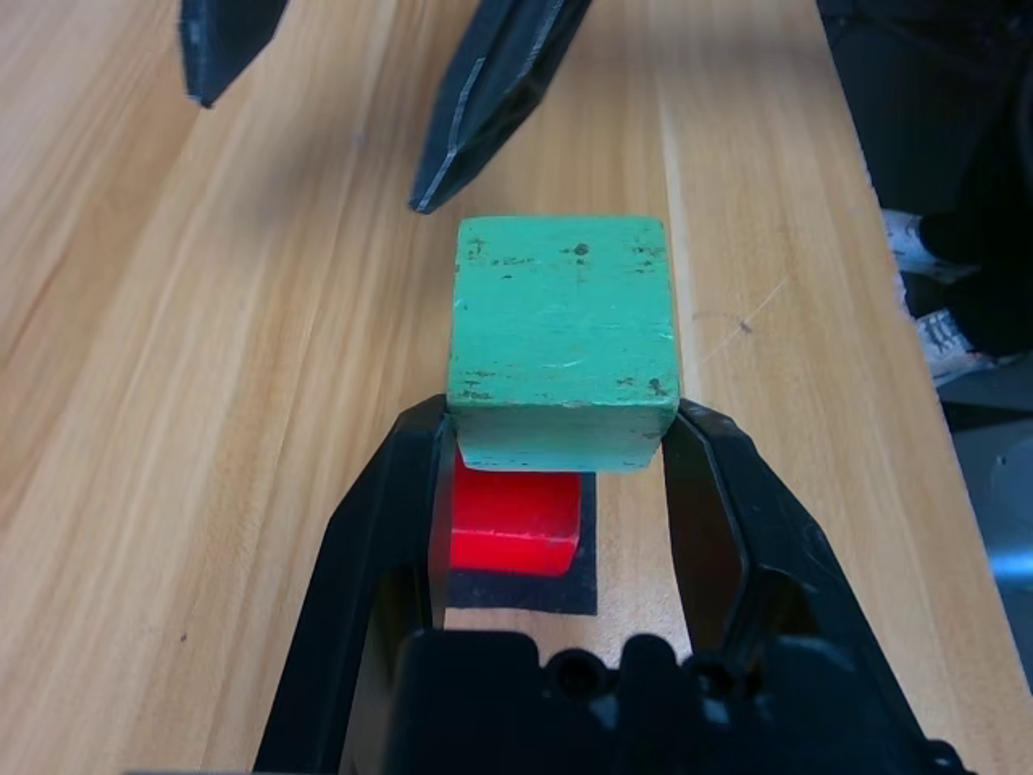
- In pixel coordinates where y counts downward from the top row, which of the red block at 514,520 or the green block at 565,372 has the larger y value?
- The red block.
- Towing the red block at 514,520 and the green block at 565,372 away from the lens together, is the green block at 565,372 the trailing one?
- Yes.
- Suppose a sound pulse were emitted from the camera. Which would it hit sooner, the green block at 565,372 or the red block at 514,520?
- The green block.
